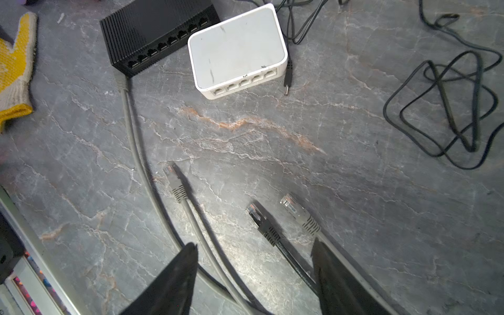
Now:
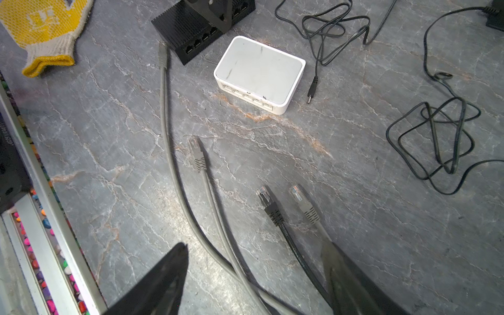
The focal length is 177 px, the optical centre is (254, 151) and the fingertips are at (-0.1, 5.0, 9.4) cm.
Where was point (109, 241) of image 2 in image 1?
[108, 291]
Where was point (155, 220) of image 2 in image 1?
[148, 261]
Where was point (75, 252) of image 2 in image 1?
[80, 307]
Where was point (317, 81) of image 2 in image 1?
[291, 66]
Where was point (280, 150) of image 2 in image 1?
[264, 157]
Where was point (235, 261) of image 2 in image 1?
[232, 288]
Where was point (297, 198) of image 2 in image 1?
[291, 209]
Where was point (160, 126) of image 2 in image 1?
[132, 159]
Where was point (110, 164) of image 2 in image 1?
[92, 211]
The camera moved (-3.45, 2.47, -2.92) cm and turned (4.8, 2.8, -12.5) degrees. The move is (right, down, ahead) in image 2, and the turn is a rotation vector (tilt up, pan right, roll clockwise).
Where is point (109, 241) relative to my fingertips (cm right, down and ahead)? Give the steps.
In image 1: (108, 291)
Lens distortion: small
Without the rotation = (108, 291) rotated by (-4.8, -2.8, 12.5) degrees = (50, 283)
Disparity in x = 50 - 109 = -59 px
Pixels from centre = 50 - 254 = -204 px
Depth = (focal length * move right - pixels from centre * move ahead) / disparity = (177 * (-3.45) - (-204) * (-2.92)) / (-59) = (-610.65 - 595.68) / (-59) = -1206.33 / (-59) = 20.4 cm
Right of the camera: about -16.7 cm
Down from the camera: about 9.8 cm
Offset = (right, down, depth) - fingertips = (-16.7, 9.8, 20.4) - (-0.1, 5.0, 9.4) = (-16.6, 4.8, 11.0) cm
Between the fingers? no
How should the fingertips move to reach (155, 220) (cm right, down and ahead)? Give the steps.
In image 1: (148, 261)
Lens distortion: small
Without the rotation = (148, 261) rotated by (-4.8, -2.8, 12.5) degrees = (104, 257)
Disparity in x = 104 - 155 = -51 px
Pixels from centre = 104 - 254 = -150 px
Depth = (focal length * move right - pixels from centre * move ahead) / disparity = (177 * (-3.45) - (-150) * (-2.92)) / (-51) = (-610.65 - 438) / (-51) = -1048.65 / (-51) = 20.6 cm
Right of the camera: about -11.6 cm
Down from the camera: about 7.6 cm
Offset = (right, down, depth) - fingertips = (-11.6, 7.6, 20.6) - (-0.1, 5.0, 9.4) = (-11.5, 2.6, 11.2) cm
Between the fingers? no
